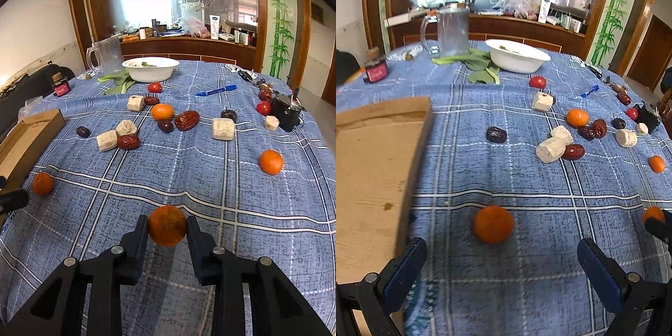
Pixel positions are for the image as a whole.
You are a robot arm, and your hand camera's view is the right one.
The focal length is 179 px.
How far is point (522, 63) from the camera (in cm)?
30.5
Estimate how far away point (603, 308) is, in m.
0.129
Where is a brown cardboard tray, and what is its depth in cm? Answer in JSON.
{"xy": [349, 176], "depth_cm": 16.9}
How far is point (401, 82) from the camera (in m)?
0.291
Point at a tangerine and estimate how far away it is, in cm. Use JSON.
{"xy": [494, 224], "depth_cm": 14.3}
